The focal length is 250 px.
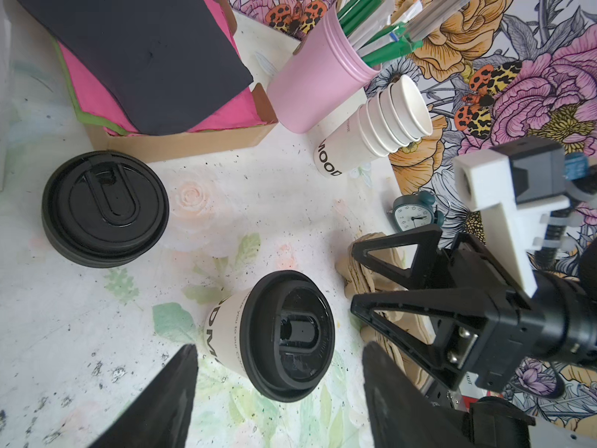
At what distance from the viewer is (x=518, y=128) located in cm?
59.3

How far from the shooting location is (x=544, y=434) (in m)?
0.368

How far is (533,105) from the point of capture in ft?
1.877

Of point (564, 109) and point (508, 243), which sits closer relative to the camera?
point (508, 243)

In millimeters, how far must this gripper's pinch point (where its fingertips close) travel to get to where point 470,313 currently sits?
131

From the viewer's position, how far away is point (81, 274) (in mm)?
198

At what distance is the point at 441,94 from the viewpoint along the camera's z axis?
0.684 meters

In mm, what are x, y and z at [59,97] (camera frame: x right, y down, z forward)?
(-221, -110, 214)

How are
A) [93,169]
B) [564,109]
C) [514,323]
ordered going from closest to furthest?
[514,323]
[93,169]
[564,109]

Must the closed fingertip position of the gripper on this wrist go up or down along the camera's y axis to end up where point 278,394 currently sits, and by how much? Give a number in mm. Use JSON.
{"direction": "down", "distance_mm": 64}

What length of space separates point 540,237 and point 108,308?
32.4 centimetres

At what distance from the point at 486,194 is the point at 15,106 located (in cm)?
36.5

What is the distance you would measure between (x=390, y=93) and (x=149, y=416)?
39.7 cm

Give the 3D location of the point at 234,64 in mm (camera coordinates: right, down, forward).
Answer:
(-84, -193, 315)

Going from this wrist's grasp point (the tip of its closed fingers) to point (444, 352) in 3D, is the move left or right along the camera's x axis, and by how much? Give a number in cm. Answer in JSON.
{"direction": "right", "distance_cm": 10.7}

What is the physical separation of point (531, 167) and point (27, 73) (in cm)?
39.0

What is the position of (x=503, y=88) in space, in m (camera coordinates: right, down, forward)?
(0.468, -0.293, 0.601)

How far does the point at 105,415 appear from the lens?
0.188 metres

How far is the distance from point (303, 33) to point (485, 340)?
649mm

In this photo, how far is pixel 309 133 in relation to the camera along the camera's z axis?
0.460 meters

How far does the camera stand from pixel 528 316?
0.522ft

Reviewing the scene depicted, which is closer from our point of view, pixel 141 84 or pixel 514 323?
pixel 514 323

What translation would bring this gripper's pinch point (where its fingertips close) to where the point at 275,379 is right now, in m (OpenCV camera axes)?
(-0.010, 0.052, 0.080)

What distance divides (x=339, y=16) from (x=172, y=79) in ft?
0.760

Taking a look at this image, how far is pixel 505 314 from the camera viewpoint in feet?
0.522

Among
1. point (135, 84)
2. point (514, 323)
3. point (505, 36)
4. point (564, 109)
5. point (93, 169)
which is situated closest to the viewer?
point (514, 323)

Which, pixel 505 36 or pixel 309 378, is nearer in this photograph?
pixel 309 378
